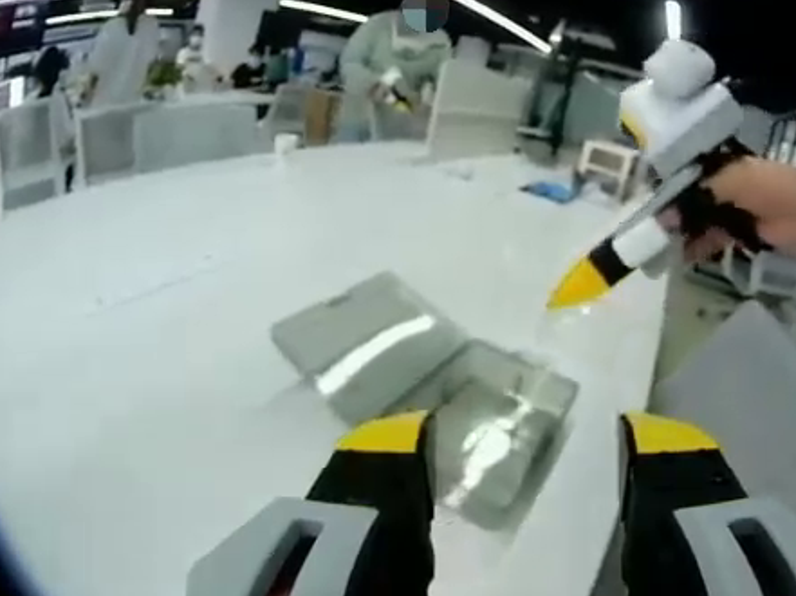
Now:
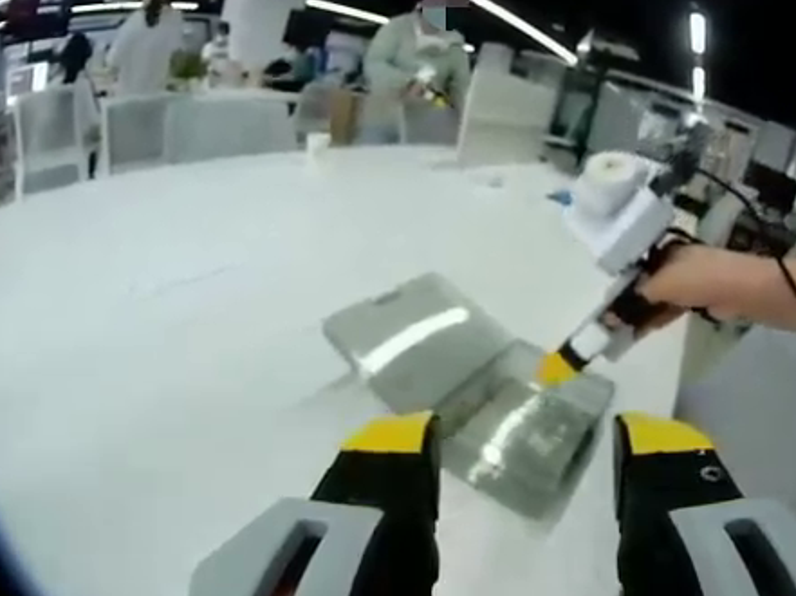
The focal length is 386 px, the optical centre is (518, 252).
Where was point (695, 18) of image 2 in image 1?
[671, 6]
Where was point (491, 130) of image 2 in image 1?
[465, 124]
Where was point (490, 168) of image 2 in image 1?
[462, 162]
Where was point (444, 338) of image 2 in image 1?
[398, 339]
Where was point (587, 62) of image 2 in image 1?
[559, 51]
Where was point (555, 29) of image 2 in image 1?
[530, 21]
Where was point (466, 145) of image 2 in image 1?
[437, 139]
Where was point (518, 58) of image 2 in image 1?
[495, 52]
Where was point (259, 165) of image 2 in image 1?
[228, 169]
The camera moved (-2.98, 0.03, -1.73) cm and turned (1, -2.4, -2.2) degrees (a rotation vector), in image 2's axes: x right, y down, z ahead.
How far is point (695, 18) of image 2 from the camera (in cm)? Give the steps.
Match in image 1: (671, 6)
Lens distortion: too large to triangulate
Estimated depth ≈ 345.9 cm
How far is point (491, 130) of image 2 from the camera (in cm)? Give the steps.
Match in image 1: (465, 124)
Lens distortion: small
Corrected for the turn = (465, 124) rotated by (-1, 2.4, 2.2) degrees = (486, 130)
Disparity in x = 486 - 491 = -5 px, too small to triangulate
Estimated depth ≈ 140.8 cm
